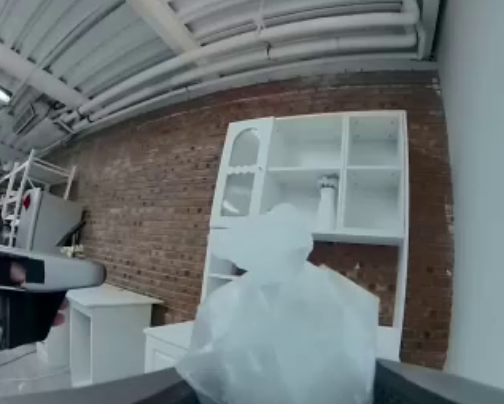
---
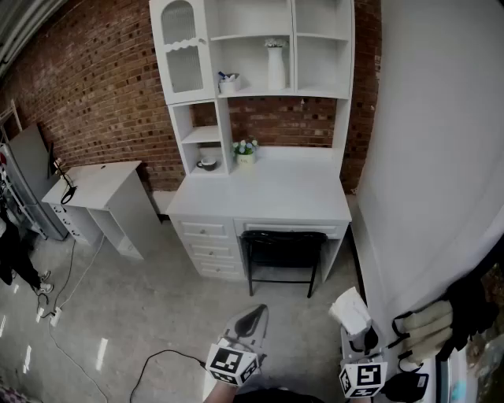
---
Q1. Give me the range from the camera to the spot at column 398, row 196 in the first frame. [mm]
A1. 1026

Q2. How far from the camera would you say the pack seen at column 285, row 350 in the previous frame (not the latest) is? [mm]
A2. 62

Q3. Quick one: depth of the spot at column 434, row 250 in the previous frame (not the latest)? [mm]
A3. 1012

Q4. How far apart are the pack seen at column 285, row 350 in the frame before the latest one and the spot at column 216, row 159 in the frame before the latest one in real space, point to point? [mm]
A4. 1853

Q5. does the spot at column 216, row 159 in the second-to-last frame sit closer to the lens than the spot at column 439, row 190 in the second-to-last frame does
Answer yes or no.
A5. No

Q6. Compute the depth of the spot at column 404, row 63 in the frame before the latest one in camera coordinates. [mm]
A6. 1396

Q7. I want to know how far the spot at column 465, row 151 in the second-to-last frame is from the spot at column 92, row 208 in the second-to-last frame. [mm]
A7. 3258

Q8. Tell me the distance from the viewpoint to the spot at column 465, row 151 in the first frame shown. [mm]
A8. 909

